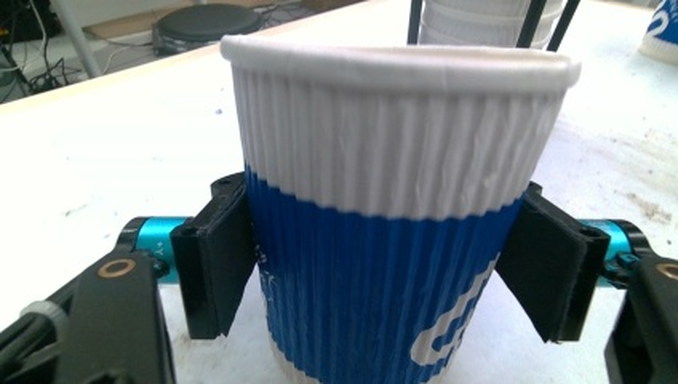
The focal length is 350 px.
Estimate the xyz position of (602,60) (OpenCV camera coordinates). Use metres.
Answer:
(0.244, -0.122, 0.320)

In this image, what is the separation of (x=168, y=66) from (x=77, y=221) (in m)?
0.180

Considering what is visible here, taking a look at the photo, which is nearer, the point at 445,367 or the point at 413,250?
the point at 413,250

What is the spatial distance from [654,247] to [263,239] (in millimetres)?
182

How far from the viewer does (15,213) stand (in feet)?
0.559

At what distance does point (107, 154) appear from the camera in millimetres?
206

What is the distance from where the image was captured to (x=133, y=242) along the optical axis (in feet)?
0.252

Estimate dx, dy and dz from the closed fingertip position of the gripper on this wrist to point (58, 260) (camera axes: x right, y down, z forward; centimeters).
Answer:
(-13.3, 2.3, 3.7)

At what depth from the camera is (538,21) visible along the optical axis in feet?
0.547

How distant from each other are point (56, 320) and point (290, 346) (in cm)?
5.1

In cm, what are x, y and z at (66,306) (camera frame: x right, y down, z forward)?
(-5.0, 2.1, 6.3)

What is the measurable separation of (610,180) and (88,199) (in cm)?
28.3

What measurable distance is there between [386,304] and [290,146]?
3.7 cm

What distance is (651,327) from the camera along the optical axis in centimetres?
5.3

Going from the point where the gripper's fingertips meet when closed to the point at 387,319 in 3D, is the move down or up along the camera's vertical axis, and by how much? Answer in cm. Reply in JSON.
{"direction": "down", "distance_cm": 1.9}

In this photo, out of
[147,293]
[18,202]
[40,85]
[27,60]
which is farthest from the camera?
[27,60]

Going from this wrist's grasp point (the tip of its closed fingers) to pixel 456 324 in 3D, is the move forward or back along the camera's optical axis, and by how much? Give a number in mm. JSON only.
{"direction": "back", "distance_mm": 32}

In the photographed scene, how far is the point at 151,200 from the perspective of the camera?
17.8 cm

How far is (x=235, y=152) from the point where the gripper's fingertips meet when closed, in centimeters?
12.3

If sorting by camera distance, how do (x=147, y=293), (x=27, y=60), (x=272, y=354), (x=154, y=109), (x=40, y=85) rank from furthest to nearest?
(x=27, y=60) → (x=40, y=85) → (x=154, y=109) → (x=272, y=354) → (x=147, y=293)

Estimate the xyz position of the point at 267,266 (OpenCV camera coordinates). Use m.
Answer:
(-0.017, 0.018, 0.084)

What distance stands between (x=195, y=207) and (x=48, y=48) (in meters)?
2.250

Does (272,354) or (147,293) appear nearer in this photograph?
(147,293)

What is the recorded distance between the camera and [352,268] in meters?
0.067

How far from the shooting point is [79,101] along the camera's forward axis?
0.829 feet

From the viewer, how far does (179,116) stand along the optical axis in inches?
9.41

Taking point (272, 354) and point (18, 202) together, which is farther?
point (18, 202)
